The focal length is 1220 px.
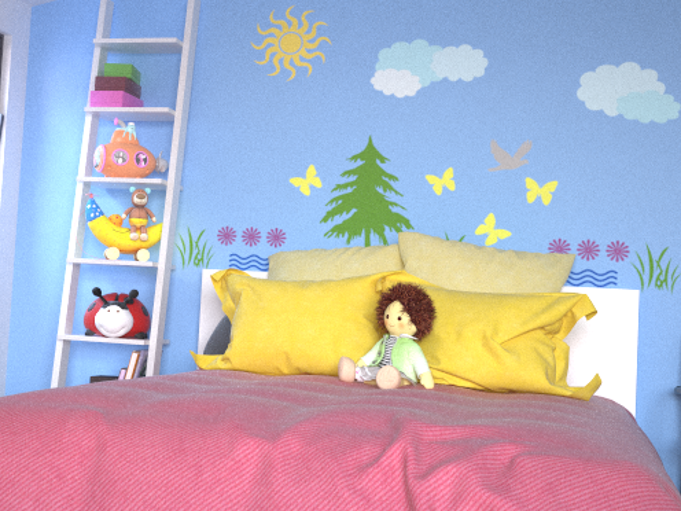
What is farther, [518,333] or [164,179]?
[164,179]

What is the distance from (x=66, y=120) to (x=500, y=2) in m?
1.74

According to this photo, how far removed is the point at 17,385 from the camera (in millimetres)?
4744

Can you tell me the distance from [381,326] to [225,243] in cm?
110

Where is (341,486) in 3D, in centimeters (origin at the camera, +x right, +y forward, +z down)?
(0, 229, 43)

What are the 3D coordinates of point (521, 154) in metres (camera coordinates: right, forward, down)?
(0.64, 4.42, -0.36)

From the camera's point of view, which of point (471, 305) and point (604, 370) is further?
point (604, 370)

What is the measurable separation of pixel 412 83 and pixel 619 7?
30.0 inches

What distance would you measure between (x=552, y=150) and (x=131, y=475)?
2.46 metres

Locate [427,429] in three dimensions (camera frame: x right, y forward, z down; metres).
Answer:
(0.17, 2.43, 0.34)

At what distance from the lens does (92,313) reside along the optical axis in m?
4.38

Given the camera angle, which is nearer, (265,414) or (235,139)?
(265,414)

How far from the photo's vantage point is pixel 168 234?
4420 millimetres

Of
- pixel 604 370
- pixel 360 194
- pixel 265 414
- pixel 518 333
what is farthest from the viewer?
pixel 360 194

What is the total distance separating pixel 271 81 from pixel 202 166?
0.42 metres

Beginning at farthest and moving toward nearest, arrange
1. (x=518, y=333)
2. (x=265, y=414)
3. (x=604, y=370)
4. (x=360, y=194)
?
(x=360, y=194) > (x=604, y=370) > (x=518, y=333) > (x=265, y=414)

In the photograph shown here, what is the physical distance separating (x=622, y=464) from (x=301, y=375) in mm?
1529

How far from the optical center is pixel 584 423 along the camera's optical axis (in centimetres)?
286

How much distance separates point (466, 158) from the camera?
446 centimetres

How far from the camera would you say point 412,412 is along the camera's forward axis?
102 inches

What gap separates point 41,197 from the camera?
15.6ft

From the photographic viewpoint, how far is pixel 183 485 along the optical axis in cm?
235

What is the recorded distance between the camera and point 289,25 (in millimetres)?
4609
